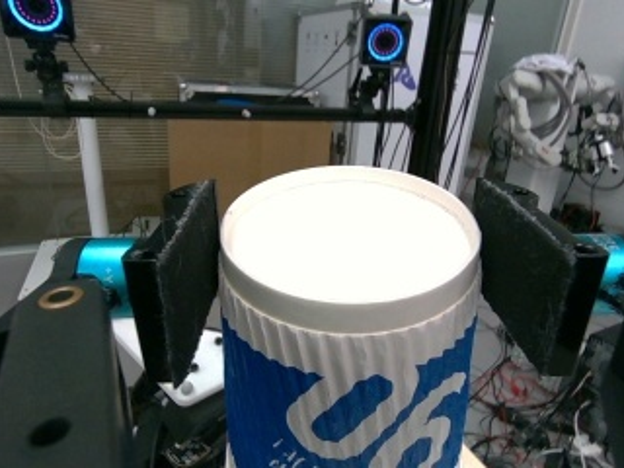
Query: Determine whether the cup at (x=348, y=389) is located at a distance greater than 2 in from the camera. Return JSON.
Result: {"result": true}
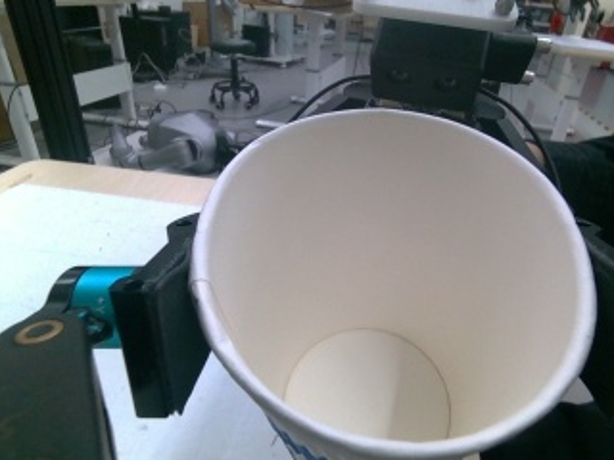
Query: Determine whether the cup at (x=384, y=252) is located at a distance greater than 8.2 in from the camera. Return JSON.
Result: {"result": false}
